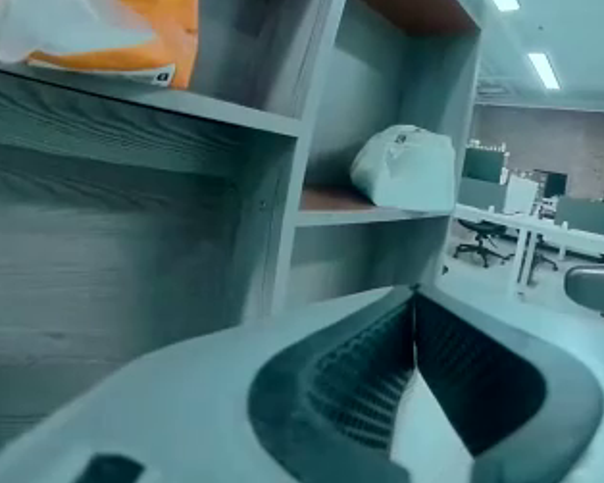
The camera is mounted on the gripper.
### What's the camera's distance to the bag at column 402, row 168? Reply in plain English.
The z-distance from the camera to the bag at column 402, row 168 is 27.9 cm.

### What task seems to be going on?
The gripper seems to be handling or reaching for items at a shelving unit.

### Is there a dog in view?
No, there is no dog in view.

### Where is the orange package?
It is on a shelf at the upper left.

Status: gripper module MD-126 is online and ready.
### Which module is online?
MD-126

